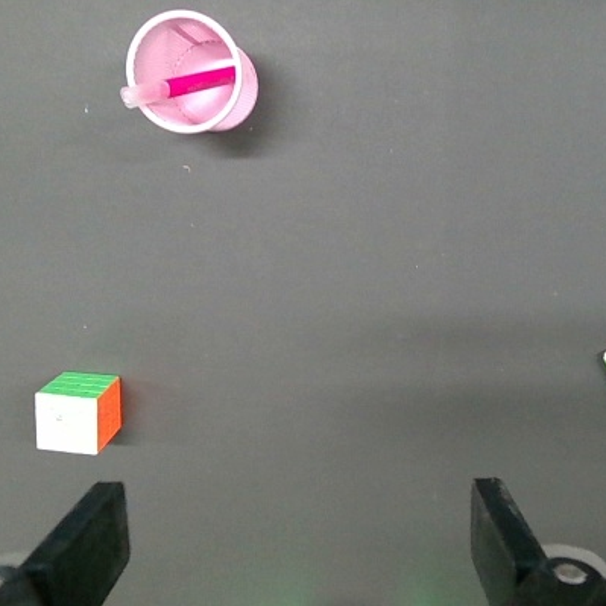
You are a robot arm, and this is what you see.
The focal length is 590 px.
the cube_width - 80 millimeters
